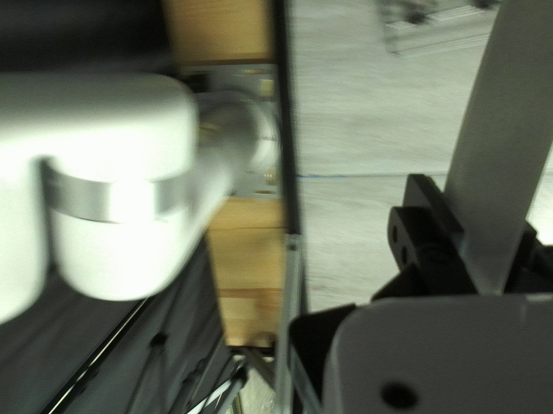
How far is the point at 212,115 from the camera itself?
1.437 ft

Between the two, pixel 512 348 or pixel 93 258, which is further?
pixel 93 258

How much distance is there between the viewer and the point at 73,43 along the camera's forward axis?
2.190 feet

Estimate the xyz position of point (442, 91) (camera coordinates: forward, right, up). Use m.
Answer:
(0.497, 0.201, 0.139)

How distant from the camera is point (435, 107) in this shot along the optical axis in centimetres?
50.6

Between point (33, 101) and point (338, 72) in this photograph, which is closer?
point (33, 101)

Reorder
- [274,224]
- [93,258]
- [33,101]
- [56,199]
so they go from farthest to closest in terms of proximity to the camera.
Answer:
[274,224] → [93,258] → [56,199] → [33,101]

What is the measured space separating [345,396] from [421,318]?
21mm

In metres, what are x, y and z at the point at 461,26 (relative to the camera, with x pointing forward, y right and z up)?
(0.464, 0.209, 0.204)

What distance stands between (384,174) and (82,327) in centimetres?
54.4

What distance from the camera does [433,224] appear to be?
0.125 metres

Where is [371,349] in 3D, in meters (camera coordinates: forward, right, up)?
(0.072, 0.017, -0.025)

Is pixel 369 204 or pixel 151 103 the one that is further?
pixel 369 204

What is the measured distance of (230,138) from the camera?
1.441ft

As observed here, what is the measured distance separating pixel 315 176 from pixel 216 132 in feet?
0.642

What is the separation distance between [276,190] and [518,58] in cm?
48.0

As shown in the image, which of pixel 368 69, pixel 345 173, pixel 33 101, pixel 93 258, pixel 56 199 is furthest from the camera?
pixel 345 173

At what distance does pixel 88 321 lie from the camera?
70.5cm

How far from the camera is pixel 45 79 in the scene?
247 millimetres

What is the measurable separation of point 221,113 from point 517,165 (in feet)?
1.210

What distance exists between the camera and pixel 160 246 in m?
0.327

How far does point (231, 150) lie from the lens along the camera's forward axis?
0.438 metres
